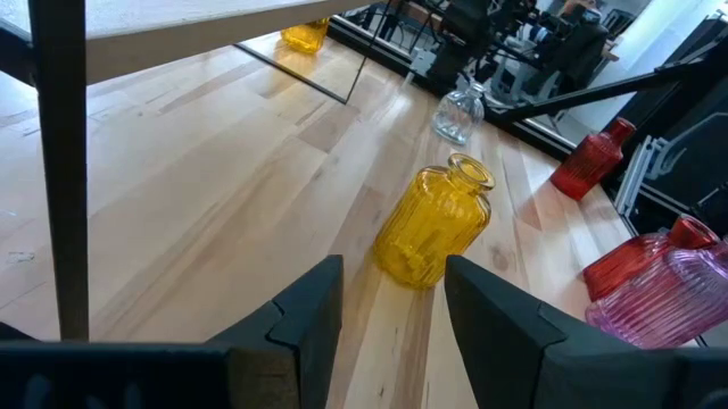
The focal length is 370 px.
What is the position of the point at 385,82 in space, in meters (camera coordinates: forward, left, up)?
(0.615, -0.031, 0.209)

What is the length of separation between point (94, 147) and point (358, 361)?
230mm

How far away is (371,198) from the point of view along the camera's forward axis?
0.346 meters

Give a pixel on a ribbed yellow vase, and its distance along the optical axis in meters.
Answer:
(437, 222), 0.250 meters

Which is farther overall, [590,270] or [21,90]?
[590,270]

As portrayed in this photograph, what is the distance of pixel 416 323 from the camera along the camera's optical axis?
25.6cm

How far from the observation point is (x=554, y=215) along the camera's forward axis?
1.625 feet

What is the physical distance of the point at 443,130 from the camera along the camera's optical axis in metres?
0.541

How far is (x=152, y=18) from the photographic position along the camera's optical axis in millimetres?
100

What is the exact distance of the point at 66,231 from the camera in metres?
0.095

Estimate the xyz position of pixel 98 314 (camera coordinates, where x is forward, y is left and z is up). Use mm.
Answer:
(176, 130, -52)

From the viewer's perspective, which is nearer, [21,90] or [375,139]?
[21,90]

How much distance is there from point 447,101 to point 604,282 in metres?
0.314

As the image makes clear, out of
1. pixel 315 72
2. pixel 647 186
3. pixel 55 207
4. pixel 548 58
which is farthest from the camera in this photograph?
pixel 548 58

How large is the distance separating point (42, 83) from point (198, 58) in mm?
384

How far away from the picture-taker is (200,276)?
0.214 m

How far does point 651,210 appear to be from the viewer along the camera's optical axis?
69.5 cm

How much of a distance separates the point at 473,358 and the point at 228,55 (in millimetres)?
464
